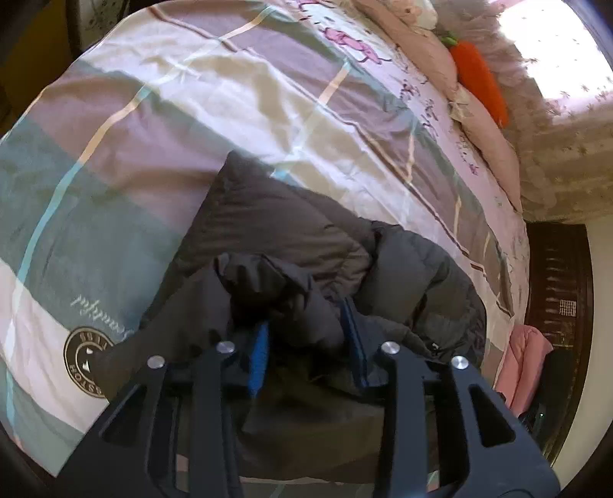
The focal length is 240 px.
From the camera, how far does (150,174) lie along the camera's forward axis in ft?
0.599

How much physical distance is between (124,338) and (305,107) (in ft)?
1.138

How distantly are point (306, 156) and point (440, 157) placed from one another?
15.73 inches

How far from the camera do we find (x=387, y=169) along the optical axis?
0.351 metres

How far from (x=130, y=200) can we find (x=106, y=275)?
0.073 meters

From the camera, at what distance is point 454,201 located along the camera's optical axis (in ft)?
1.560

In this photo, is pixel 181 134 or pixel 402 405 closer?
pixel 402 405

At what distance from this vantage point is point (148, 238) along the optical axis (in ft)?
0.579

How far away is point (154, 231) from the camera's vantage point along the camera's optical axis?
180 mm

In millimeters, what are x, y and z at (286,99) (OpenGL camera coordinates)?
(-25, 201, -274)

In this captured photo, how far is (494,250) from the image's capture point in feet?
1.932

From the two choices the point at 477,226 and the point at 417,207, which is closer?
the point at 417,207

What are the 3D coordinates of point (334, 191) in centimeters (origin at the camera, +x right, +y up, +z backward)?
(3.6, 7.0, -28.6)

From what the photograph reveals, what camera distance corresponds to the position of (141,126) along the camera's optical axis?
0.587 ft

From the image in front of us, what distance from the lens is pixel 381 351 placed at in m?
0.076

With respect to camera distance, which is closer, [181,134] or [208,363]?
[208,363]

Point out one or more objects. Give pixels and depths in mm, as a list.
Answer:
- bunched puffer jacket (268,230): 169 mm

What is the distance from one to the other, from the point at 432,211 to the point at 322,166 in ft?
0.857
